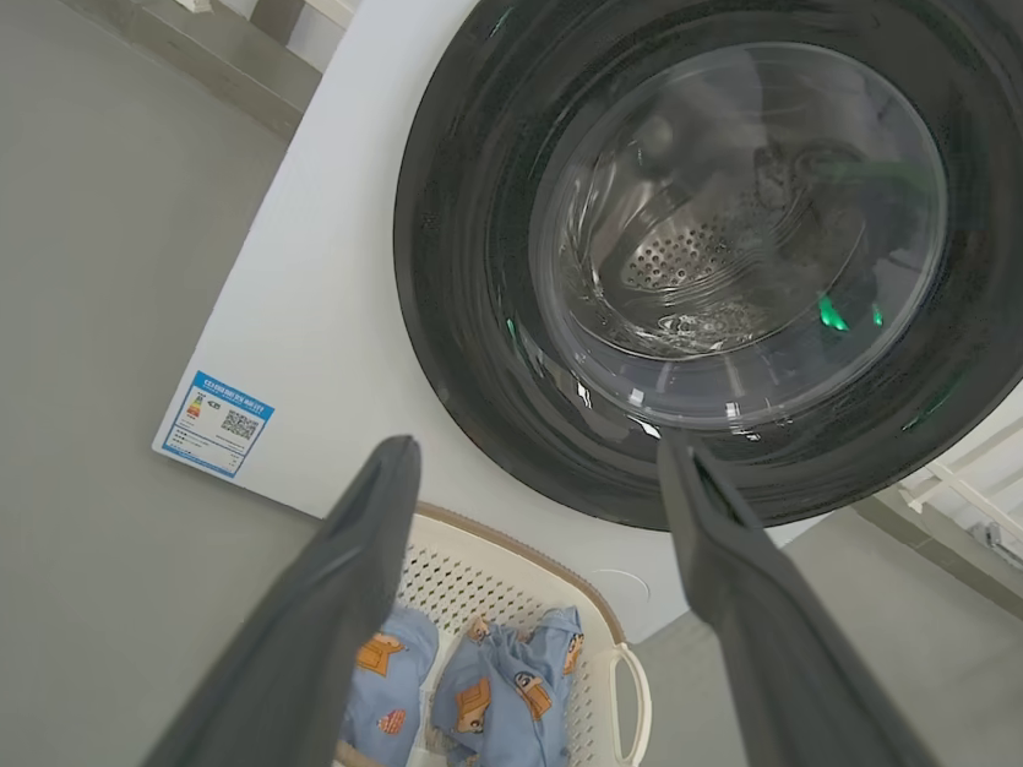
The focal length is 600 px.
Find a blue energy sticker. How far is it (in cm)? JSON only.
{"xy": [222, 417], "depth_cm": 49.4}
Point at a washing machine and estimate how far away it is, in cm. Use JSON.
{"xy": [723, 181], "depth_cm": 44.4}
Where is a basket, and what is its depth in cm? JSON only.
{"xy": [473, 574], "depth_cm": 56.8}
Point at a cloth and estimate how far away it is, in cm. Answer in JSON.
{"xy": [500, 705], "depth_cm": 49.2}
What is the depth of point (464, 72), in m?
0.34
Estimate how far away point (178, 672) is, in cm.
43.4
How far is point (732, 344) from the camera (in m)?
0.53
